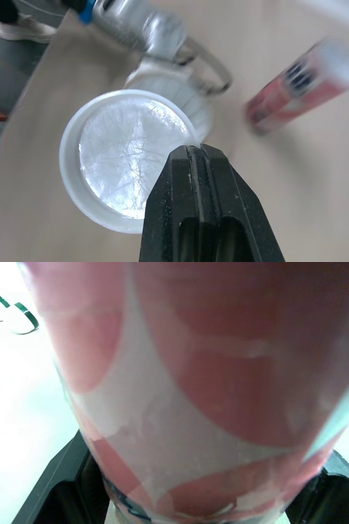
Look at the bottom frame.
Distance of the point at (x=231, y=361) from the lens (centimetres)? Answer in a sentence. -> The range from the camera to the point at (x=231, y=361) is 3.9 centimetres.
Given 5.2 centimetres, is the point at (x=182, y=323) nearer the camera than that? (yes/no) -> Yes
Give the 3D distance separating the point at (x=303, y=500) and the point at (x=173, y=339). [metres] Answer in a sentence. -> Between the point at (x=303, y=500) and the point at (x=173, y=339), the distance is 0.065 metres.
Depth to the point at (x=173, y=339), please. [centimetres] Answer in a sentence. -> The camera sees the point at (x=173, y=339) at a depth of 3.8 centimetres.
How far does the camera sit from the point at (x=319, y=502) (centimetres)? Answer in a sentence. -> The point at (x=319, y=502) has a depth from the camera of 6.2 centimetres.
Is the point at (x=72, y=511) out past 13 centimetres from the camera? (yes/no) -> No
